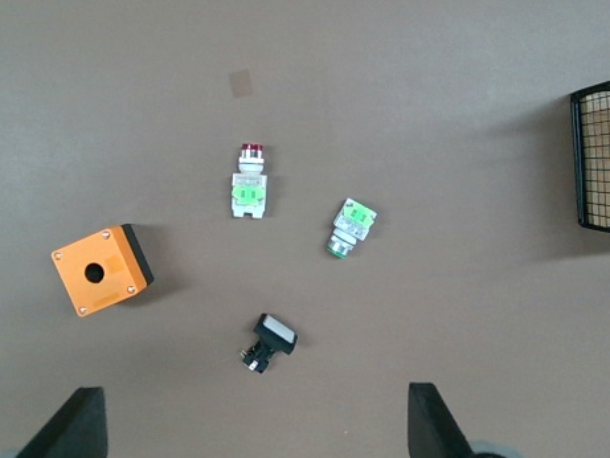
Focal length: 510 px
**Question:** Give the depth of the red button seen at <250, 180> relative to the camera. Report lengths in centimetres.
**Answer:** 57.4 cm or so.

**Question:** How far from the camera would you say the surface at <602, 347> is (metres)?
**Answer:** Looks like 0.624 m.

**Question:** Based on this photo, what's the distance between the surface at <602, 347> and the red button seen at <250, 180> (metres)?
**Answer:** I get 0.463 m.

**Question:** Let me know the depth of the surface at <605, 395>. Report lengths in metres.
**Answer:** Around 0.631 m.

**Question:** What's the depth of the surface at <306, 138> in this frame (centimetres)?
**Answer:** Somewhere near 59.3 cm.

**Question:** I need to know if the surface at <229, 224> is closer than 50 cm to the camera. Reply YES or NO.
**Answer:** NO

